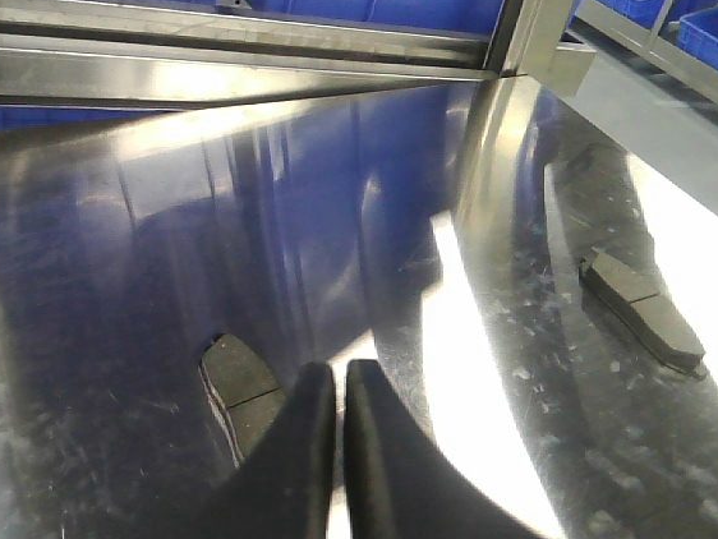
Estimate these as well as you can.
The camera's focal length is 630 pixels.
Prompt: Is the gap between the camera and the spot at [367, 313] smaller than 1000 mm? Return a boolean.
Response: true

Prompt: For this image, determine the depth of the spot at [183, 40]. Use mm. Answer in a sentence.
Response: Its depth is about 588 mm.

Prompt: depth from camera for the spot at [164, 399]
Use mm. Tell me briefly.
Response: Estimated at 348 mm.

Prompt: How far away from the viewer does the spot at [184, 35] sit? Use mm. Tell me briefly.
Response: Estimated at 584 mm.

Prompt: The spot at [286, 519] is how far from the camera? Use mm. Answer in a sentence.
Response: It's roughly 69 mm from the lens.

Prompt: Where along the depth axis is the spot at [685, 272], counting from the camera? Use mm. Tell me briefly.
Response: Approximately 509 mm.

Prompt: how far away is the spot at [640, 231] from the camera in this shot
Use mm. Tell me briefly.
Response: Estimated at 543 mm.

